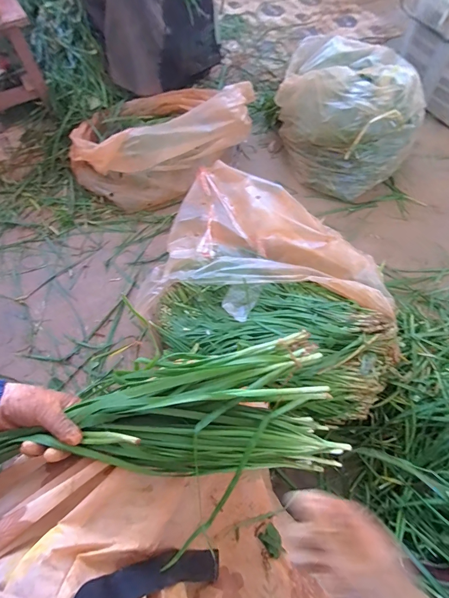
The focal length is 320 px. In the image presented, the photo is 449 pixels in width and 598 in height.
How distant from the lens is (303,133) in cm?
102.2

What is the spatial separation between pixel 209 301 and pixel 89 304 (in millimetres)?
360

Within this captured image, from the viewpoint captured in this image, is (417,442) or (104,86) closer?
(417,442)

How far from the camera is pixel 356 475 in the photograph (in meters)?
0.73

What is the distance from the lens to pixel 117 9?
38.25 inches

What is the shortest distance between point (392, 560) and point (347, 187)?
1027 mm

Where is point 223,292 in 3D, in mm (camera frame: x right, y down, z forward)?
(-2, -18, 842)

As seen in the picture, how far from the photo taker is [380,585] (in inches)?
8.86

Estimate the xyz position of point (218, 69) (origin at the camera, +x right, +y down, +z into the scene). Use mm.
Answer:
(-23, -915, 1276)

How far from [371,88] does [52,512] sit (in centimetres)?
115.2

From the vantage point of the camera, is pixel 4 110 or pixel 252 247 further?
pixel 4 110

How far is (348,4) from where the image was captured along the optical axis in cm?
149.1

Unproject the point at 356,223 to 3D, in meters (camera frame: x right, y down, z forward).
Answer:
(0.424, -0.244, 1.035)

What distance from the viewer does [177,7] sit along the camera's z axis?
107.2 cm

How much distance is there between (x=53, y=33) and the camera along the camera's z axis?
1.10 metres

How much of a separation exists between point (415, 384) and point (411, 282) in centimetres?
33.5

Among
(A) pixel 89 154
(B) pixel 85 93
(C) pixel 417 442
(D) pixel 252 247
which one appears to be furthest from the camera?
(B) pixel 85 93

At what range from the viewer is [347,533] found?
10.08 inches

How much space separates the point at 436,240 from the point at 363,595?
3.398ft

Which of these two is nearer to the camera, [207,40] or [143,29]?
[143,29]

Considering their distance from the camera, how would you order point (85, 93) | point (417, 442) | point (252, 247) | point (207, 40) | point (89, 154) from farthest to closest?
point (207, 40) → point (85, 93) → point (89, 154) → point (252, 247) → point (417, 442)

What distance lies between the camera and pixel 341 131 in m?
0.95

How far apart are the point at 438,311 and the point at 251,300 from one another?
1.737 ft
